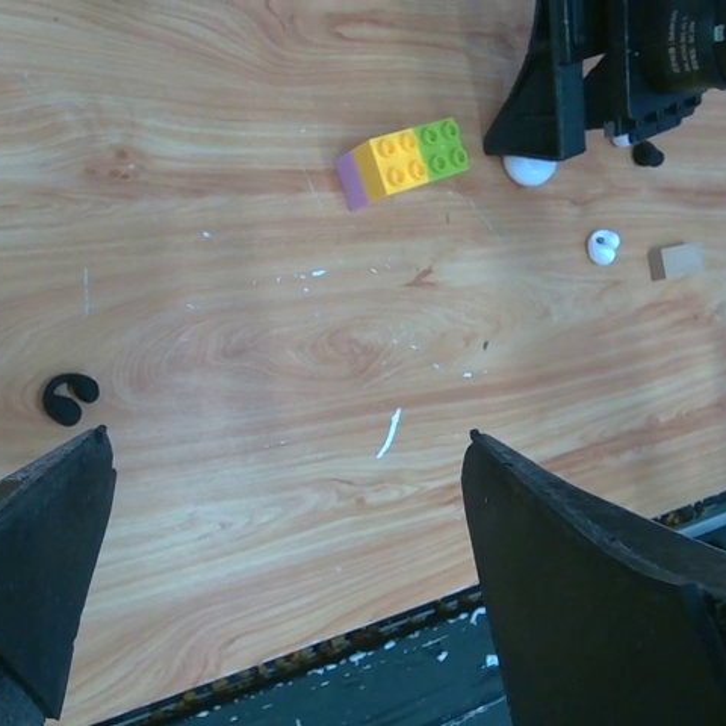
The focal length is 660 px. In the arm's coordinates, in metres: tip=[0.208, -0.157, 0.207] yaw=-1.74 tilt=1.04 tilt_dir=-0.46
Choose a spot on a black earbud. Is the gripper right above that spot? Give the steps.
Black earbud: pixel (61, 407)
Going straight down, the gripper lands at: (110, 431)
Gap right in the picture ≈ -0.025 m
Gap up in the picture ≈ 0.011 m
Picture right, in the arm's axes = (cos(yaw), sin(yaw)) = (cos(-1.74), sin(-1.74)) = (-0.168, -0.986)
Picture up, in the arm's axes = (-sin(yaw), cos(yaw)) = (0.986, -0.168)
Move = gap right · picture right + gap up · picture up = -0.025 · (-0.168, -0.986) + 0.011 · (0.986, -0.168) = (0.015, 0.023) m
Goal = tip + move = (0.208, -0.157) + (0.015, 0.023) = (0.223, -0.134) m
Length of the move = √(0.015² + 0.023²) = 0.027 m
Lined up (within 0.02 m)? 0.027 ≥ 0.02, so no
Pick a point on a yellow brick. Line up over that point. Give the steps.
Yellow brick: pixel (390, 162)
Going straight down, the gripper lands at: (110, 431)
Gap right in the picture ≈ 0.137 m
Gap up in the picture ≈ 0.148 m
Picture right, in the arm's axes = (cos(yaw), sin(yaw)) = (cos(-1.74), sin(-1.74)) = (-0.168, -0.986)
Picture up, in the arm's axes = (-sin(yaw), cos(yaw)) = (0.986, -0.168)
Move = gap right · picture right + gap up · picture up = 0.137 · (-0.168, -0.986) + 0.148 · (0.986, -0.168) = (0.123, -0.160) m
Goal = tip + move = (0.208, -0.157) + (0.123, -0.160) = (0.331, -0.317) m
Length of the move = √(0.123² + (-0.160)²) = 0.202 m
Lined up before the move (within 0.02 m)? 0.202 ≥ 0.02, so no
